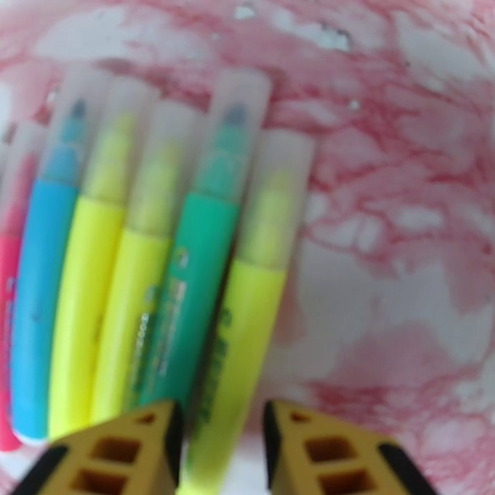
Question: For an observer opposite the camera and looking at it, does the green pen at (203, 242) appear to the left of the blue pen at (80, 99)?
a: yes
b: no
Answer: a

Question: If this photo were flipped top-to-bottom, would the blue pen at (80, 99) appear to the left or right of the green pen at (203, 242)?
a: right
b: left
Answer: b

